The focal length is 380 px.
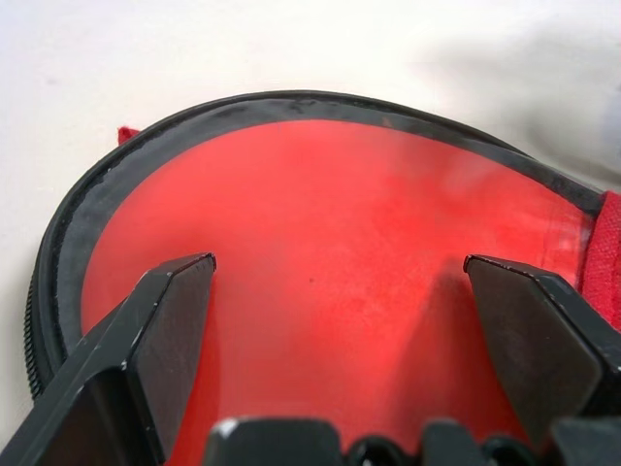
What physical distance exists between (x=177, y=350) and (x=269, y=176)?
2.92 inches

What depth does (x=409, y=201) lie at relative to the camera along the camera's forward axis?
0.13 meters

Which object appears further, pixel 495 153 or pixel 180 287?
pixel 495 153

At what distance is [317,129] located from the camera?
151 millimetres

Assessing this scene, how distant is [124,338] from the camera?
0.201 feet

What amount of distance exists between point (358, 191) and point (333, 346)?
0.06 metres

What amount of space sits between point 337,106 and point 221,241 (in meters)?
0.08

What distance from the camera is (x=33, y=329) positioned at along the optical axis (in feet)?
0.28

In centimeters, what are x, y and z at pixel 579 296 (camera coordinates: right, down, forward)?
(5.0, 1.2, 7.1)

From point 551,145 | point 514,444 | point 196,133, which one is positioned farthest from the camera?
point 551,145

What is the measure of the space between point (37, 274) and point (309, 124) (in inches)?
4.09

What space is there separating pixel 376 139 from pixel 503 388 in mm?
97

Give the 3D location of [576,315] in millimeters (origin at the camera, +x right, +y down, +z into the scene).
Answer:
(47, 14, 66)

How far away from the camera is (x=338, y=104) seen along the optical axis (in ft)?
0.53

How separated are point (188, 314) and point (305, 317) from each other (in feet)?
0.10

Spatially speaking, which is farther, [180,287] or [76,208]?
[76,208]

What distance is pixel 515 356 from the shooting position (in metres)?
0.08

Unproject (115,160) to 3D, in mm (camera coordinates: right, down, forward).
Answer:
(-65, -25, 127)

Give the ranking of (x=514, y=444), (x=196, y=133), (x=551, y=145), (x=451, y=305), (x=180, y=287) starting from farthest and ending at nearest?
(x=551, y=145) > (x=196, y=133) > (x=451, y=305) > (x=180, y=287) > (x=514, y=444)

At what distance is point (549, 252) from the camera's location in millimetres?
119

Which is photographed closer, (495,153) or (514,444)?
(514,444)

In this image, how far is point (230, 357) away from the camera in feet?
0.31

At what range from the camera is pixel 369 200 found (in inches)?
5.09
